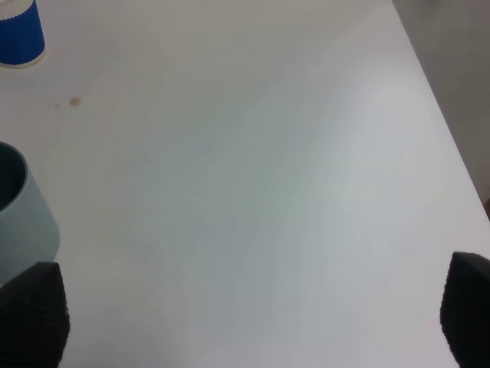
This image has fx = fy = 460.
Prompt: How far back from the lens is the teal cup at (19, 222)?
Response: about 32.8cm

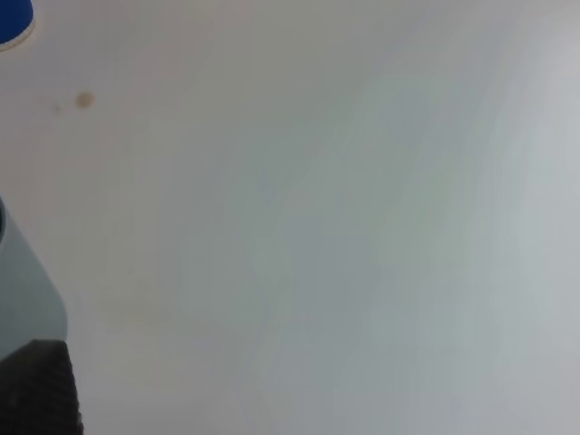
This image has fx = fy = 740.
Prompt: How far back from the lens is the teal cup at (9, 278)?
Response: about 33.6cm

